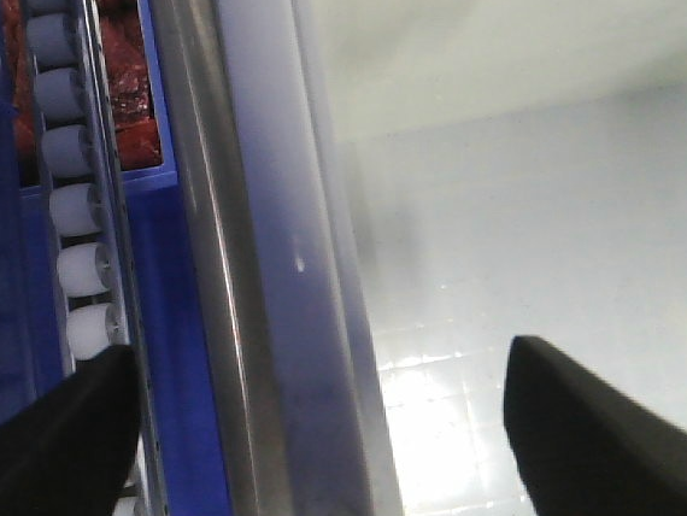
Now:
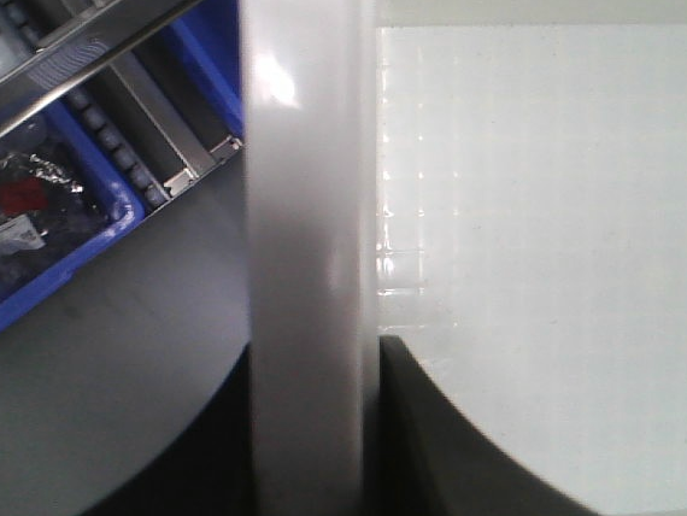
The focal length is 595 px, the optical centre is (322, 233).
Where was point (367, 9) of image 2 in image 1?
[327, 119]
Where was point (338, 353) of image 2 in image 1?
moved
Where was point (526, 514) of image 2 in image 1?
on the gripper
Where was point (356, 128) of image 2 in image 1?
[329, 195]
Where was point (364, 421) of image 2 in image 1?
on the gripper
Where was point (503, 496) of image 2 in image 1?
on the gripper
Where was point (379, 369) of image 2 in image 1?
on the gripper
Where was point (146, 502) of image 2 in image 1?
on the gripper
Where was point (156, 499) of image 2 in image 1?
on the gripper
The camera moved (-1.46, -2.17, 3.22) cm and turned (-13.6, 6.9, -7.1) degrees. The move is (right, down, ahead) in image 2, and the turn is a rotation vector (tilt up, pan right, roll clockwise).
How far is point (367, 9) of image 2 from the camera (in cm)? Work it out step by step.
Match in image 1: (327, 119)
Lens distortion: small
Without the rotation = (327, 119) rotated by (13.6, -6.9, 7.1) degrees = (277, -41)
Disparity in x = 277 − 367 = -90 px
Pixels from centre = 277 − 322 = -45 px
Depth = (focal length × move right − pixels from centre × move ahead) ÷ disparity = (595 × (-1.46) − (-45) × 3.22) ÷ (-90) = (-868.7 − (-144.9)) ÷ (-90) = -723.8 ÷ (-90) = 8.0 cm
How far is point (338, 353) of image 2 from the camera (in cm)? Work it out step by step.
Match in image 1: it moved, so can't triangulate
Estimated depth ≈ 7.7 cm
